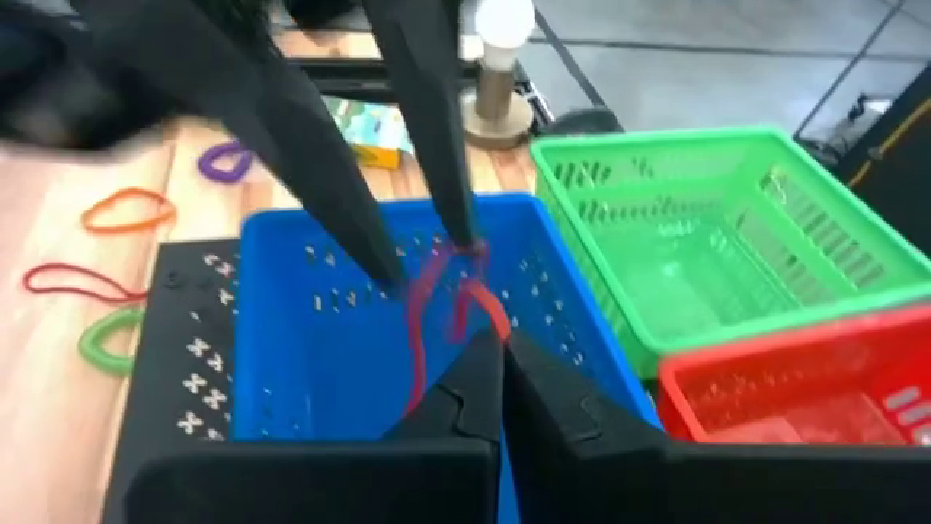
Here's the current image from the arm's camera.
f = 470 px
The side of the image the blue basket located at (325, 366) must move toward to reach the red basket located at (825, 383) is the right.
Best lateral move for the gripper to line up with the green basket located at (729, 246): right.
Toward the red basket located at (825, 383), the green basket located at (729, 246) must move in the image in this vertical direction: down.
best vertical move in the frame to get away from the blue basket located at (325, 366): up
